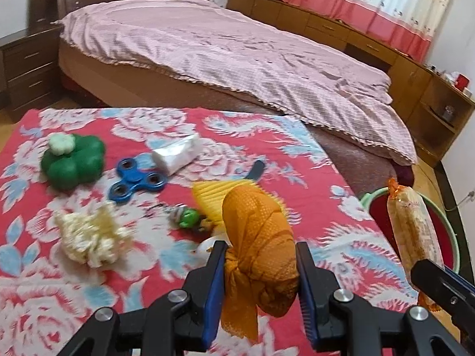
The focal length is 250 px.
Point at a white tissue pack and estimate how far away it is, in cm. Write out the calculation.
Location: (177, 155)
Edge pixels: (173, 141), (184, 166)
Size in the image = sqrt((184 - 173)**2 + (166 - 141)**2) = 27 px
True size ~ 3.5 cm
Depth = focal length * true size / size in the image = 250 * 3.5 / 27 = 32.4 cm
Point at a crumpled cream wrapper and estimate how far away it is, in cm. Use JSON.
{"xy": [91, 237], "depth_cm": 17.8}
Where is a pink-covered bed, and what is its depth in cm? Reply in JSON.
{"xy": [247, 64], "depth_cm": 86.1}
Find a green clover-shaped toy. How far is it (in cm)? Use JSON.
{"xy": [72, 161], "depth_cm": 23.3}
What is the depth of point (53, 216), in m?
0.203
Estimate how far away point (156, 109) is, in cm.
40.3
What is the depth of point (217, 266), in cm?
9.7
